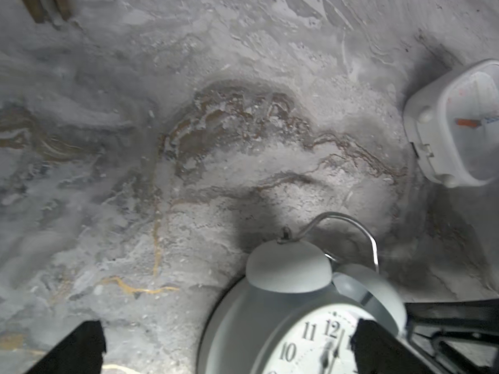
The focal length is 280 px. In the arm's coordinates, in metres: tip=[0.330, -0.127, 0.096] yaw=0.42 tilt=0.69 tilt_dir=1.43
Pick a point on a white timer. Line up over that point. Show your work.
White timer: at (466, 125)
Where the gripper would land: (175, 281)
Offset right in the picture ≈ 0.239 m
Offset up in the picture ≈ 0.109 m
Picture right, in the arm's axes = (cos(yaw), sin(yaw)) = (cos(0.42), sin(0.42)) = (0.913, 0.408)
Picture up, in the arm's axes = (-sin(yaw), cos(yaw)) = (-0.408, 0.913)
Move = offset right * picture right + offset up * picture up = 0.239 * (0.913, 0.408) + 0.109 * (-0.408, 0.913) = (0.174, 0.197) m
New position = tip + move = (0.330, -0.127) + (0.174, 0.197) = (0.504, 0.070) m
Distance to move = sqrt(0.174^2 + 0.197^2) = 0.263 m
Lined up to begin with (within 0.02 m)? 0.263 >= 0.02, so no
